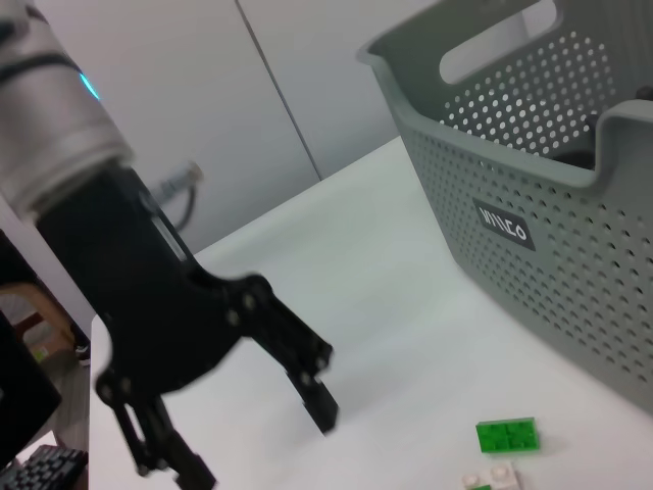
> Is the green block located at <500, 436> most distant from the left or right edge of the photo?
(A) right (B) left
B
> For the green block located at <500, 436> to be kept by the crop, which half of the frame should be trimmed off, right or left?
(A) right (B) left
B
